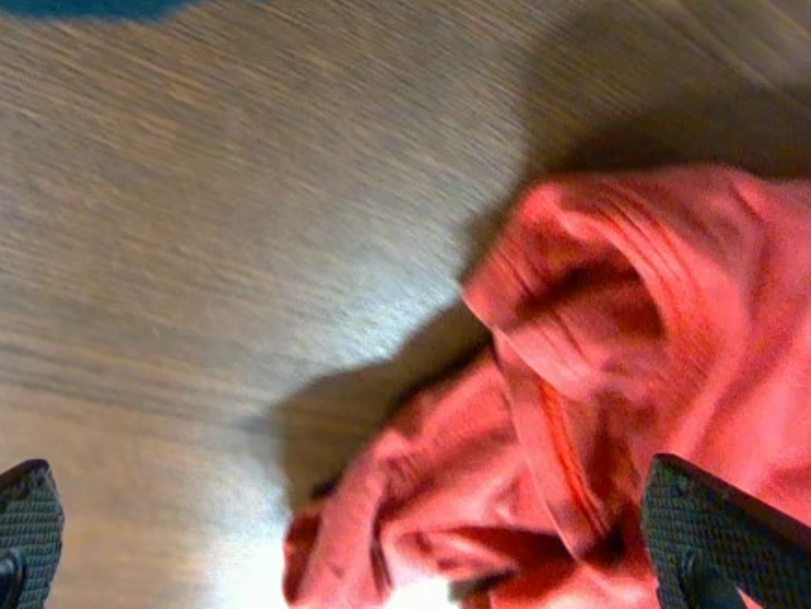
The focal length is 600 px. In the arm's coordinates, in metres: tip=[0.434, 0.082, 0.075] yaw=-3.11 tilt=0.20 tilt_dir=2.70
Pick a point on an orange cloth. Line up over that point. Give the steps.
Orange cloth: at (710, 302)
Where the gripper would land: (299, 246)
Error right in the picture ≈ 0.096 m
Error up in the picture ≈ -0.002 m
Picture right, in the arm's axes = (cos(yaw), sin(yaw)) = (cos(-3.11), sin(-3.11)) = (-1.000, -0.032)
Picture up, in the arm's axes = (-sin(yaw), cos(yaw)) = (0.032, -1.000)
Move = error right × picture right + error up × picture up = 0.096 × (-1.000, -0.032) + (-0.002) × (0.032, -1.000) = (-0.096, -0.001) m
Goal = tip + move = (0.434, 0.082) + (-0.096, -0.001) = (0.338, 0.081) m
Distance to move = √((-0.096)² + (-0.001)²) = 0.096 m
Lined up before the move (within 0.02 m)? 0.096 ≥ 0.02, so no
